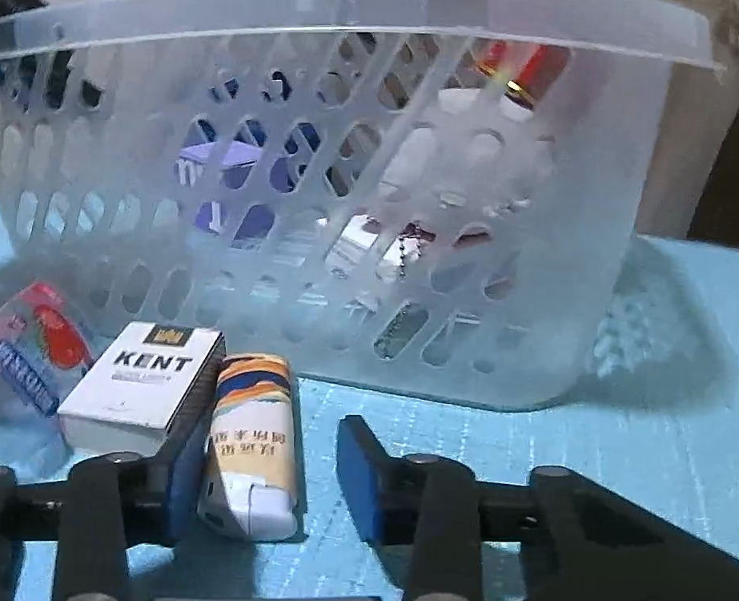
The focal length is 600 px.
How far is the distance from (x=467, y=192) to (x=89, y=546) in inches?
5.15

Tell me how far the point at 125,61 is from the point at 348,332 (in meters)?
0.11

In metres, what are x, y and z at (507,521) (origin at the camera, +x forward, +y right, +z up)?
(0.088, 0.023, -0.034)

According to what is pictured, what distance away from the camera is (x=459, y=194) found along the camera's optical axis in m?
0.16

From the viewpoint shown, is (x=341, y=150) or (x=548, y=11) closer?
(x=548, y=11)

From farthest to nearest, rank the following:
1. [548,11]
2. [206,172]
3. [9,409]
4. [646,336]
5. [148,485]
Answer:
[646,336] → [206,172] → [9,409] → [548,11] → [148,485]

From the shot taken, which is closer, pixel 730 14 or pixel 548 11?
pixel 548 11

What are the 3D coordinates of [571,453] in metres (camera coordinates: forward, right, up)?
(0.176, 0.064, -0.047)

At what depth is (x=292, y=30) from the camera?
138 mm

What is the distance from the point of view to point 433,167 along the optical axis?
0.16m

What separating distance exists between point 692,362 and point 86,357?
0.772 ft

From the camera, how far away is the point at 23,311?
16.5 centimetres

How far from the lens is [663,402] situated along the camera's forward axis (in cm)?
20.1

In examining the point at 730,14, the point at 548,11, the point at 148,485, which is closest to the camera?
the point at 148,485

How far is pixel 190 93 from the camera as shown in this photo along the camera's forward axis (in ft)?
0.53

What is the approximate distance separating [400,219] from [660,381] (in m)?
0.13

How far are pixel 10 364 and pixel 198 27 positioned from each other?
0.11 metres

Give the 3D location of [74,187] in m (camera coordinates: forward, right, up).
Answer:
(0.189, -0.103, 0.040)

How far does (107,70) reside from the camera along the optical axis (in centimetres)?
16.0

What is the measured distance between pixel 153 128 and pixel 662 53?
147 mm

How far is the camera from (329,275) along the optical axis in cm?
18.6

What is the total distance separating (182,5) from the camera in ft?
0.46

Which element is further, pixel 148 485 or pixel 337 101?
pixel 337 101
